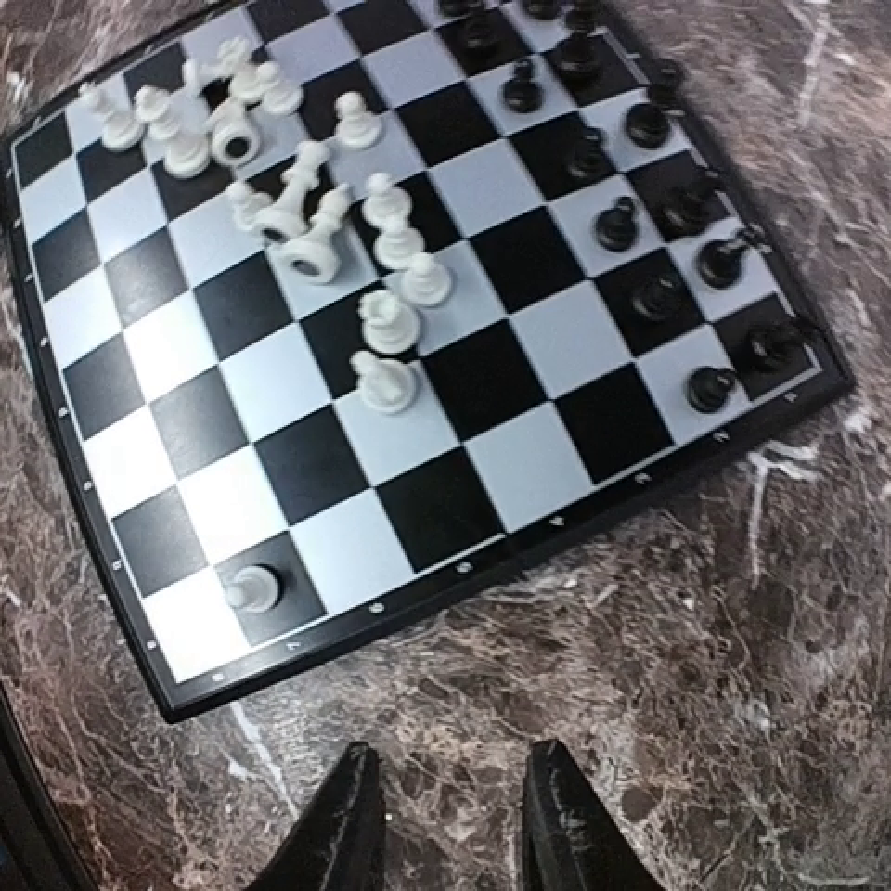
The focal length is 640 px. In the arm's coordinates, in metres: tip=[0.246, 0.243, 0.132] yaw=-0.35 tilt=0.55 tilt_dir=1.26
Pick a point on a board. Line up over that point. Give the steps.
Board: pixel (221, 446)
Spot straight below the gripper: (463, 631)
Offset right in the image ≈ -0.082 m
Offset up in the image ≈ 0.064 m
Image right, in the arm's axes = (cos(yaw), sin(yaw)) = (cos(-0.35), sin(-0.35)) = (0.939, -0.343)
Image up, in the arm's axes = (-sin(yaw), cos(yaw)) = (0.343, 0.939)
Move = offset right × image right + offset up × image up = -0.082 × (0.939, -0.343) + 0.064 × (0.343, 0.939) = (-0.055, 0.088) m
New position = tip + move = (0.246, 0.243) + (-0.055, 0.088) = (0.191, 0.331) m
Length of the move = √((-0.055)² + 0.088²) = 0.104 m
Lined up already (within 0.02 m)? 0.104 ≥ 0.02, so no
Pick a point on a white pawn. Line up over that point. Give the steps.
White pawn: pixel (359, 129)
Spot straight below the gripper: (463, 631)
Offset right in the image ≈ -0.035 m
Offset up in the image ≈ 0.178 m
Image right, in the arm's axes = (cos(yaw), sin(yaw)) = (cos(-0.35), sin(-0.35)) = (0.939, -0.343)
Image up, in the arm's axes = (-sin(yaw), cos(yaw)) = (0.343, 0.939)
Move = offset right × image right + offset up × image up = -0.035 × (0.939, -0.343) + 0.178 × (0.343, 0.939) = (0.028, 0.179) m
New position = tip + move = (0.246, 0.243) + (0.028, 0.179) = (0.274, 0.422) m
Length of the move = √(0.028² + 0.179²) = 0.181 m
Lined up already (within 0.02 m)? 0.181 ≥ 0.02, so no
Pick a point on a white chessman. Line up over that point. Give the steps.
White chessman: pixel (309, 255)
Spot straight below the gripper: (463, 631)
Offset right in the image ≈ -0.047 m
Offset up in the image ≈ 0.123 m
Image right, in the arm's axes = (cos(yaw), sin(yaw)) = (cos(-0.35), sin(-0.35)) = (0.939, -0.343)
Image up, in the arm's axes = (-sin(yaw), cos(yaw)) = (0.343, 0.939)
Move = offset right × image right + offset up × image up = -0.047 × (0.939, -0.343) + 0.123 × (0.343, 0.939) = (-0.002, 0.132) m
New position = tip + move = (0.246, 0.243) + (-0.002, 0.132) = (0.244, 0.375) m
Length of the move = √((-0.002)² + 0.132²) = 0.132 m
Lined up already (within 0.02 m)? 0.132 ≥ 0.02, so no
